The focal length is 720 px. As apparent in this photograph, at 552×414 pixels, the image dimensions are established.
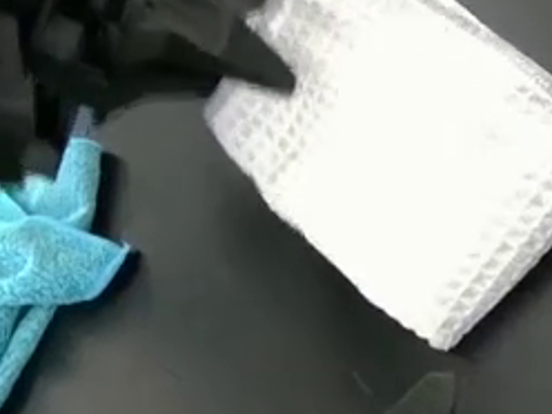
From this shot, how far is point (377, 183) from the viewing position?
299 millimetres

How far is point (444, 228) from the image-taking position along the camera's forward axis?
0.27 metres

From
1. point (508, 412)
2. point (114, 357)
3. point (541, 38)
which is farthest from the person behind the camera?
point (114, 357)

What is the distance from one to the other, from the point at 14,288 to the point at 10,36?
0.553 feet

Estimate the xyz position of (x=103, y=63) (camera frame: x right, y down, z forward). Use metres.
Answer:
(-0.061, -0.053, 0.298)

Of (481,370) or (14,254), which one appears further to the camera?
(14,254)

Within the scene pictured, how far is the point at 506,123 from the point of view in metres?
0.26

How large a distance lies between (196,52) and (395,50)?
0.08 metres

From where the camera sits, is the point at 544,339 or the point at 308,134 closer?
the point at 544,339

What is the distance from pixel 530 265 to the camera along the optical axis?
0.25 metres

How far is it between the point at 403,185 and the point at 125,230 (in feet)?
0.60

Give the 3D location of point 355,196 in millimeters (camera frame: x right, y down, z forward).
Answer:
(34, -4, 306)

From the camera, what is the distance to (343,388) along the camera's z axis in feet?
0.94

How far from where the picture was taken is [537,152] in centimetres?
25.1

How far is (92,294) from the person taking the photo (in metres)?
0.40

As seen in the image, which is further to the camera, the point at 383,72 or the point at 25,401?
the point at 25,401

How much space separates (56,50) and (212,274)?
12.7 cm

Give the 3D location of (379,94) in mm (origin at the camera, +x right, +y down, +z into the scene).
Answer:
(45, -48, 308)

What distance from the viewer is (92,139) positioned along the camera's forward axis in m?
0.47

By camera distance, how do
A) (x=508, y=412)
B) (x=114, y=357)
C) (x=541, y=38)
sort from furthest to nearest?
1. (x=114, y=357)
2. (x=541, y=38)
3. (x=508, y=412)

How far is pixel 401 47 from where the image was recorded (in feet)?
1.00

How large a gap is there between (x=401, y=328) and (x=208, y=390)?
0.329ft
